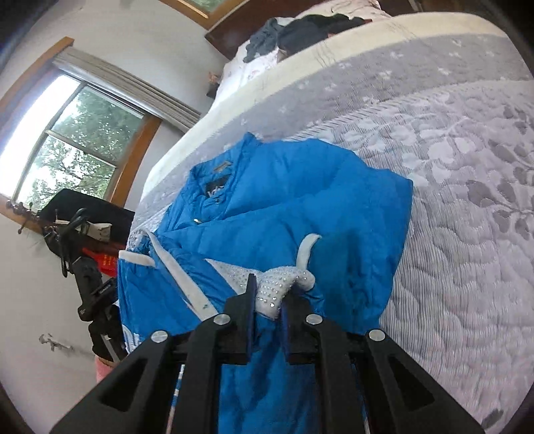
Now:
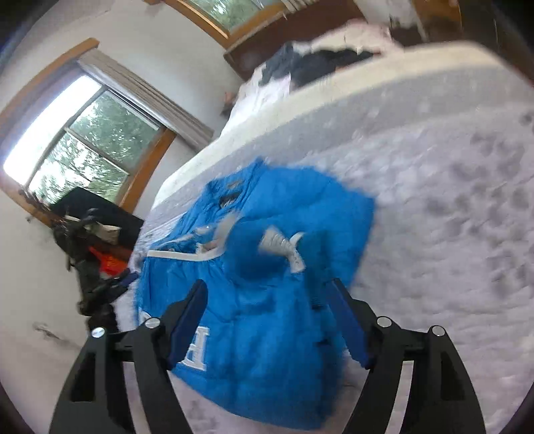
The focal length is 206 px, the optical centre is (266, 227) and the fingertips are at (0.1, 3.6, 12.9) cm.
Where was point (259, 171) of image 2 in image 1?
[249, 149]
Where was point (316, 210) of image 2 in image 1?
[333, 197]
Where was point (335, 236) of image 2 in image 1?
[365, 239]
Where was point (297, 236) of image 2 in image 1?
[311, 240]
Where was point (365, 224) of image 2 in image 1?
[403, 218]
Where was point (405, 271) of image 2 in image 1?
[449, 278]
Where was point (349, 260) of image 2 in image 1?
[386, 271]
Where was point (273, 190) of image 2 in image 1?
[269, 170]
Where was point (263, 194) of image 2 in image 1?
[257, 176]
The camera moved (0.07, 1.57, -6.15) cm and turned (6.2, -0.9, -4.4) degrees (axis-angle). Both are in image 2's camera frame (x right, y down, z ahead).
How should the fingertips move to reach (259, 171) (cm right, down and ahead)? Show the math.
Match in image 1: (249, 149)
Lens distortion: small
With the camera's turn undone = (249, 149) rotated by (-6.2, 0.9, 4.4) degrees = (258, 173)
Shift in y = 173 − 171 = 2 px, too small to triangulate
Depth by eye ≈ 33.9 cm
Right of the camera ≈ -1.3 cm
Down from the camera ≈ -9.4 cm
Offset = (right, down, depth) − fingertips = (-1.3, -9.4, 33.9) − (0.1, 3.6, 12.9) = (-1.4, -13.0, 21.0) cm
Between the fingers? no
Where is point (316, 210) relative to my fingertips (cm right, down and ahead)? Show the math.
Match in image 1: (333, 197)
Lens distortion: small
With the camera's turn undone = (333, 197) rotated by (-6.2, 0.9, 4.4) degrees = (337, 225)
Shift in x = 337 − 316 = 21 px
Pixels from centre = 337 − 266 = 71 px
Depth = (focal length × move right − pixels from centre × move ahead) ÷ shift = (206 × 0.07 − 71 × (-6.15)) ÷ 21 = (14.42 − (-436.65)) ÷ 21 = 451.07 ÷ 21 = 21.5 cm
Right of the camera = (x − centre x) × depth ÷ focal length = (316 − 266) × 21.5 ÷ 206 = 5.2 cm
Down from the camera = (y − centre y) × depth ÷ focal length = (210 − 227) × 21.5 ÷ 206 = -1.8 cm
Offset = (right, down, depth) − fingertips = (5.2, -1.8, 21.5) − (0.1, 3.6, 12.9) = (5.1, -5.4, 8.6) cm
Between the fingers? no
